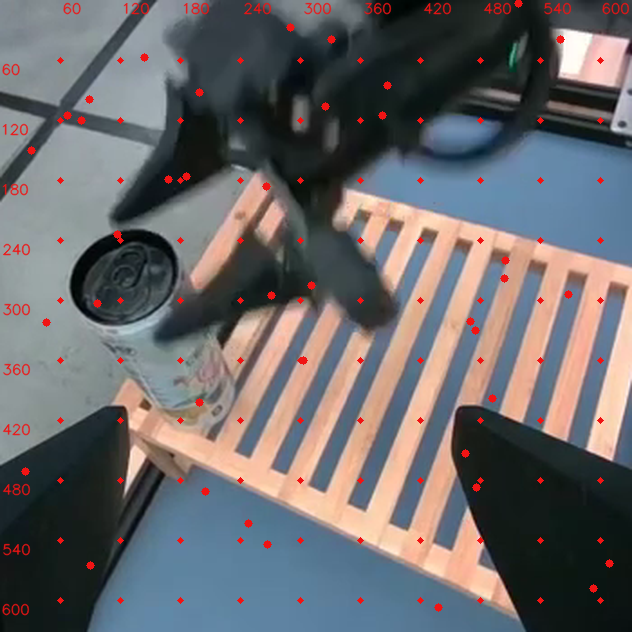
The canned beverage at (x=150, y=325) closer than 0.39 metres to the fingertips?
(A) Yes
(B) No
(A)
